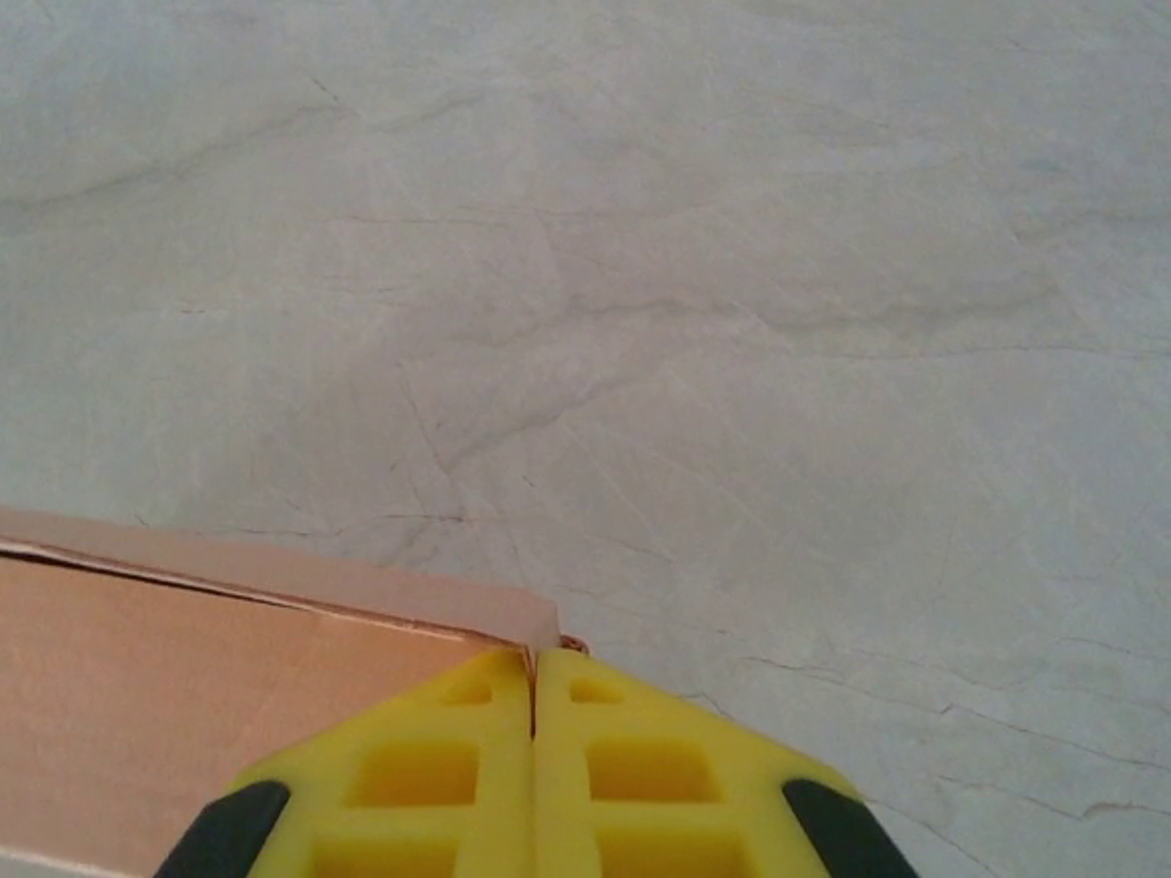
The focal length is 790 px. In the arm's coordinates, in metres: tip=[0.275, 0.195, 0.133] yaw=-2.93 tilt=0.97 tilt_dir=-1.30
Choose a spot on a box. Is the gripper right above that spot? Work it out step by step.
Box: at (131, 700)
Where the gripper would land: (569, 773)
Gap right in the picture ≈ -0.056 m
Gap up in the picture ≈ 0.002 m
Picture right, in the arm's axes = (cos(yaw), sin(yaw)) = (cos(-2.93), sin(-2.93)) = (-0.978, -0.210)
Picture up, in the arm's axes = (-sin(yaw), cos(yaw)) = (0.210, -0.978)
Move = gap right × picture right + gap up × picture up = -0.056 × (-0.978, -0.210) + 0.002 × (0.210, -0.978) = (0.055, 0.010) m
Target = tip + move = (0.275, 0.195) + (0.055, 0.010) = (0.330, 0.205) m
Distance to move = √(0.055² + 0.010²) = 0.056 m
Lined up (within 0.02 m)? 0.056 ≥ 0.02, so no
